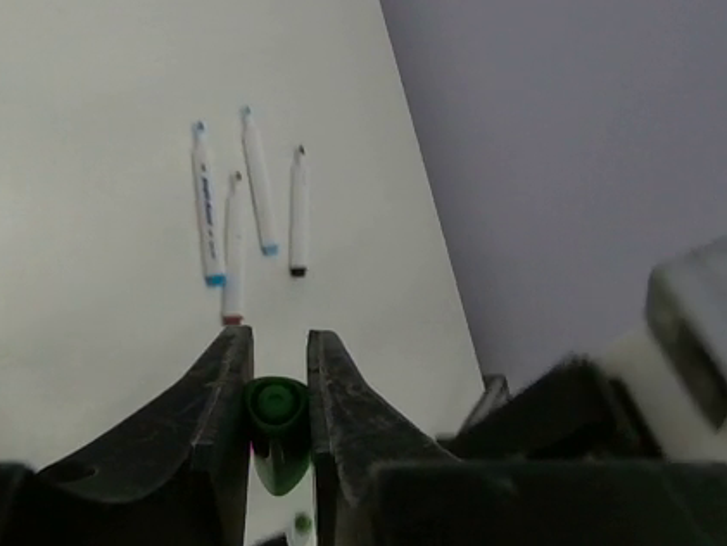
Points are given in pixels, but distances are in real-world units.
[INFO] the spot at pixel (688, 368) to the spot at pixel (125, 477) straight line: 7.3 inches
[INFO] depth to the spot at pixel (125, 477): 2.7 inches
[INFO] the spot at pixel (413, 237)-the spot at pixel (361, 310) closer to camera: The spot at pixel (361, 310)
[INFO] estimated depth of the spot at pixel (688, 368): 8.3 inches
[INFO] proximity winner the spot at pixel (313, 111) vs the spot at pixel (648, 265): The spot at pixel (313, 111)
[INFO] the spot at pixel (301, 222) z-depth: 21.2 inches
